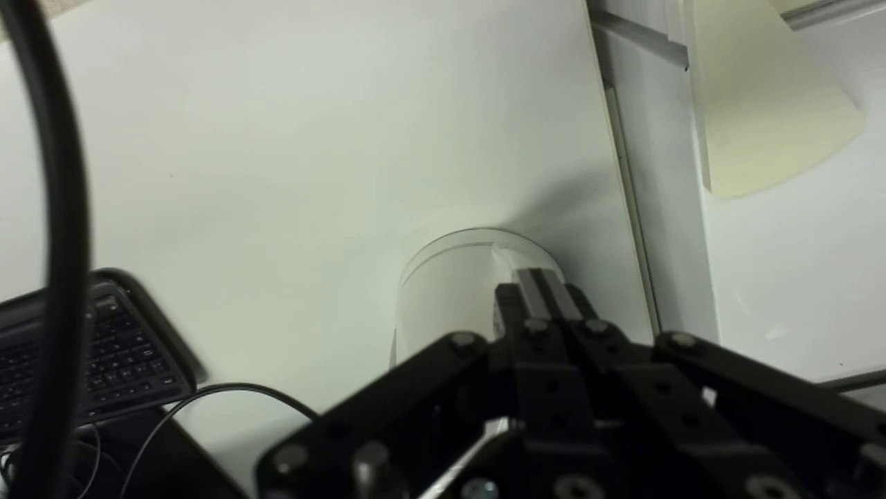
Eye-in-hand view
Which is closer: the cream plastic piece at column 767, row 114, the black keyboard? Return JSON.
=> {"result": "cream plastic piece"}
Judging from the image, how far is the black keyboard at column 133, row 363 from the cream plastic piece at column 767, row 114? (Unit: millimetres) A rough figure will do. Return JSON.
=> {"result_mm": 574}
